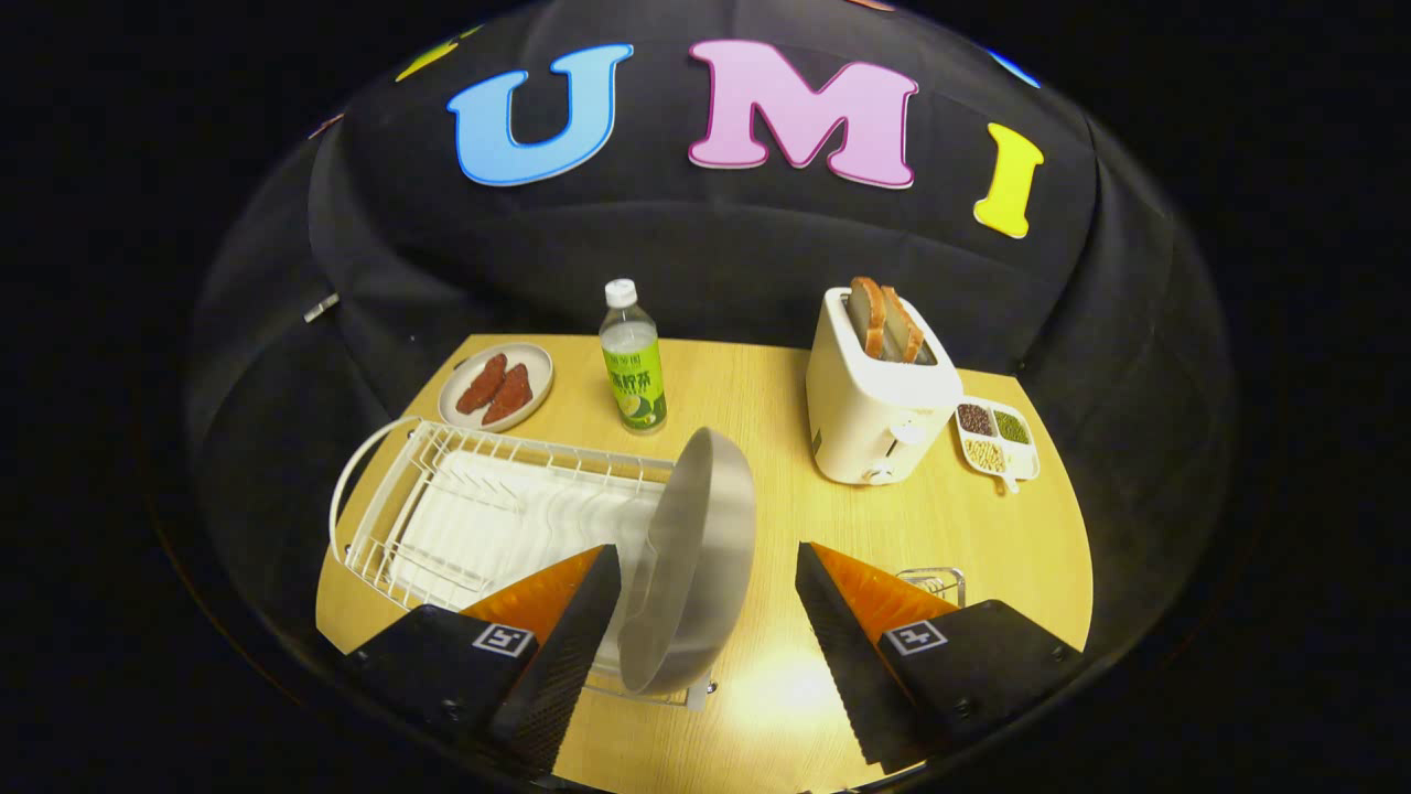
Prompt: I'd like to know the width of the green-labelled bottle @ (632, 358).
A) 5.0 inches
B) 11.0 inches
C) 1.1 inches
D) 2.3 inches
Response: D

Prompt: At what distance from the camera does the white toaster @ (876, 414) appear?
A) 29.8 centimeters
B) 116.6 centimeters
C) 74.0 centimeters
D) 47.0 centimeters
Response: A

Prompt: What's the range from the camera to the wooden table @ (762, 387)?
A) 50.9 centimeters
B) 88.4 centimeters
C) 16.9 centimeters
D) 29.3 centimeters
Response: A

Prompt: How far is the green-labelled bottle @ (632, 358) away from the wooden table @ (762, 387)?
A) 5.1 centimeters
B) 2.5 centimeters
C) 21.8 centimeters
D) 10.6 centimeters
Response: C

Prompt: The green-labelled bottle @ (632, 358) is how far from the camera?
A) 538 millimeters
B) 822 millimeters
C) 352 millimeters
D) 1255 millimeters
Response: C

